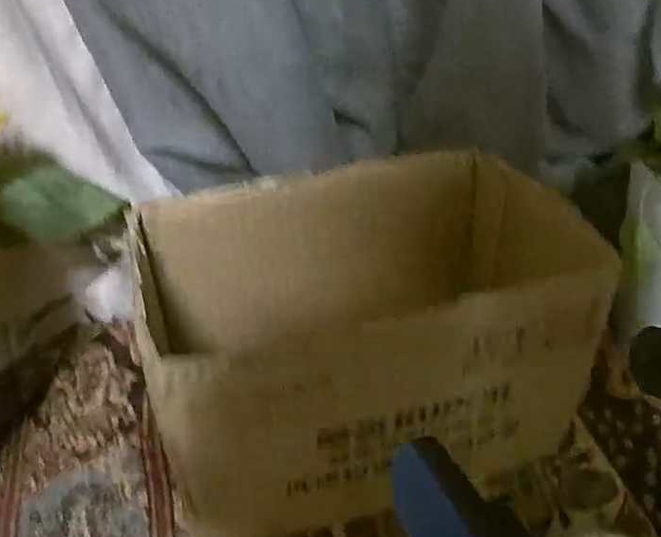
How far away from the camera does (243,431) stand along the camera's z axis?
0.24 metres

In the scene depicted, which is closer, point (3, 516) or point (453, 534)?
point (453, 534)

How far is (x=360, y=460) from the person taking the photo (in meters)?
0.28

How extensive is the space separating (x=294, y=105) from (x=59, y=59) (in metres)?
0.17

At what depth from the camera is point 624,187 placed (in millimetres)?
483

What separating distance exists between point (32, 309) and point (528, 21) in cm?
42.3

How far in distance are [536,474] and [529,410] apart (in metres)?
0.07

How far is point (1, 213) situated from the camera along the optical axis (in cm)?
29.6

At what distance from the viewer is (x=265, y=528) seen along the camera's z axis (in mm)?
292

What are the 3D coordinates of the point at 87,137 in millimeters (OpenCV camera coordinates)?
(-162, -91, 365)

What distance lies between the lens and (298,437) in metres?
0.25

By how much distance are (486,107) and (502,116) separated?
0.01 metres

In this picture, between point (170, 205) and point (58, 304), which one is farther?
point (58, 304)

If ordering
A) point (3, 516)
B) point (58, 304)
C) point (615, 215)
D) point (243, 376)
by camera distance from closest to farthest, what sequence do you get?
point (243, 376)
point (3, 516)
point (58, 304)
point (615, 215)

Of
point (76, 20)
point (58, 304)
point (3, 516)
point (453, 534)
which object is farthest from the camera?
point (58, 304)

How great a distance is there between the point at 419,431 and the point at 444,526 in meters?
0.20

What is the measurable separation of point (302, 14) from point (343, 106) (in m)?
0.07

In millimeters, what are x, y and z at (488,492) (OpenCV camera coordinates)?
(102, 132, 330)

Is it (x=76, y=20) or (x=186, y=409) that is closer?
(x=186, y=409)

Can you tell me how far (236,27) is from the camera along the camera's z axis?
324mm

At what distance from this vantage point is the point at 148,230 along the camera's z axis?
1.091 ft

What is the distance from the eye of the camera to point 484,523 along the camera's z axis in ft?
0.27

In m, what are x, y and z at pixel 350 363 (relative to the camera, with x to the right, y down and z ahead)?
(0.009, 0.038, 0.237)
